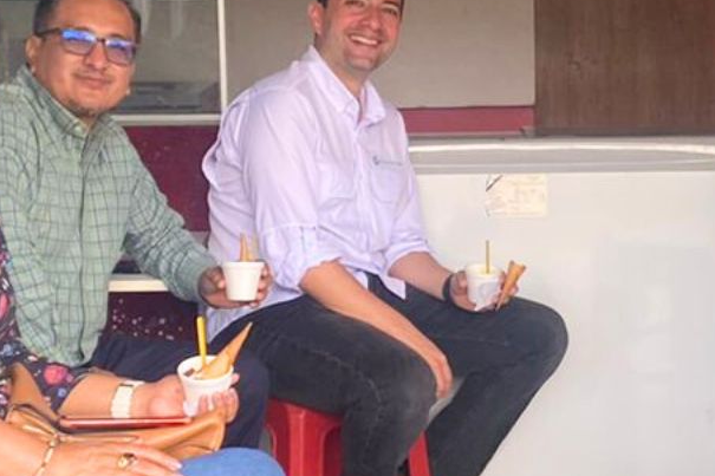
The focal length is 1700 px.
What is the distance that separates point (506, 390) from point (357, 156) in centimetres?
58

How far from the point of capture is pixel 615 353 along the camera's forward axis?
375 centimetres

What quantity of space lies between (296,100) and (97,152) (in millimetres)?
525

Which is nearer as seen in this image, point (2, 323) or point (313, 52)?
point (2, 323)

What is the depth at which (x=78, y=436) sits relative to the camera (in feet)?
7.42

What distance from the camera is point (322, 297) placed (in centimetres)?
328

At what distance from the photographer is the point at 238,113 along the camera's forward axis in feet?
11.2

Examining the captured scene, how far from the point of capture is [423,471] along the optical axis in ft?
11.1

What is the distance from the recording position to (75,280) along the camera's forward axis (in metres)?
2.86

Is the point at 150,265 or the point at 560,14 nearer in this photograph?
the point at 150,265

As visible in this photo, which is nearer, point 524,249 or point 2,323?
point 2,323

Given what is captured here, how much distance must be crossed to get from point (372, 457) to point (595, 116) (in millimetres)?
2370

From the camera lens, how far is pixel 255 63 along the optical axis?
5528 mm

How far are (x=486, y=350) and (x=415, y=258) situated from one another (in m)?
0.25

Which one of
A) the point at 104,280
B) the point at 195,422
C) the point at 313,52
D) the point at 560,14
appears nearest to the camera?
the point at 195,422

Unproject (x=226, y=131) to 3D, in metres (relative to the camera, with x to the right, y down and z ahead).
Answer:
(-0.26, -0.21, 3.44)

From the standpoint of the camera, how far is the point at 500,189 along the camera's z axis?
12.2ft

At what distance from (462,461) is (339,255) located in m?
0.51

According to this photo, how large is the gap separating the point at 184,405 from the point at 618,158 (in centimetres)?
161

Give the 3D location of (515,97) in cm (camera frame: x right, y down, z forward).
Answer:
(52, -46, 553)

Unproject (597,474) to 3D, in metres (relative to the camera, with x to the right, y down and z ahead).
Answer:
(0.54, 0.53, 3.81)

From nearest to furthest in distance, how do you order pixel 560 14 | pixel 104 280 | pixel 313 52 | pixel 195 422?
1. pixel 195 422
2. pixel 104 280
3. pixel 313 52
4. pixel 560 14

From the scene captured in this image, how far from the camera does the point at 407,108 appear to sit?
5.53 metres
